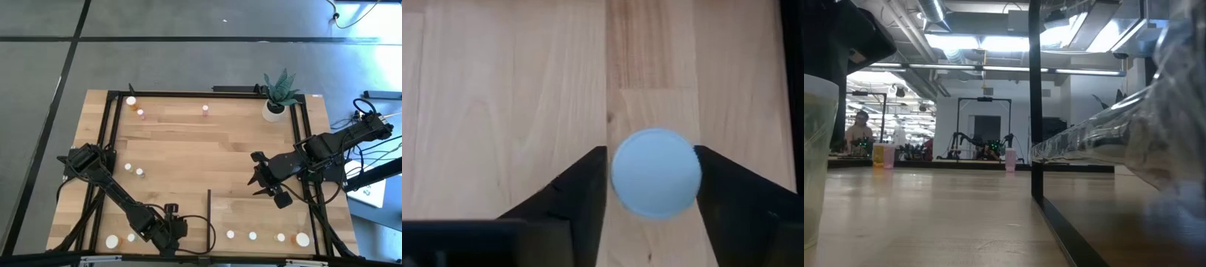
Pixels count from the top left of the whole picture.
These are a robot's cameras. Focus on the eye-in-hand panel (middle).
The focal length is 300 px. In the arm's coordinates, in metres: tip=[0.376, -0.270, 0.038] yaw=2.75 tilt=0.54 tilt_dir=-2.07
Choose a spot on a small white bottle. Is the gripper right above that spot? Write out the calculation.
Small white bottle: pixel (657, 174)
Spot straight below the gripper: (648, 162)
Gap right in the image ≈ -0.001 m
Gap up in the image ≈ -0.005 m
Image right, in the arm's axes = (cos(yaw), sin(yaw)) = (cos(2.75), sin(2.75)) = (-0.924, 0.382)
Image up, in the arm's axes = (-sin(yaw), cos(yaw)) = (-0.382, -0.924)
Move = gap right × image right + gap up × image up = -0.001 × (-0.924, 0.382) + (-0.005) × (-0.382, -0.924) = (0.003, 0.004) m
Target = tip + move = (0.376, -0.270) + (0.003, 0.004) = (0.379, -0.266) m
Length of the move = √(0.003² + 0.004²) = 0.005 m
Lined up (within 0.02 m)? 0.005 < 0.02, so yes
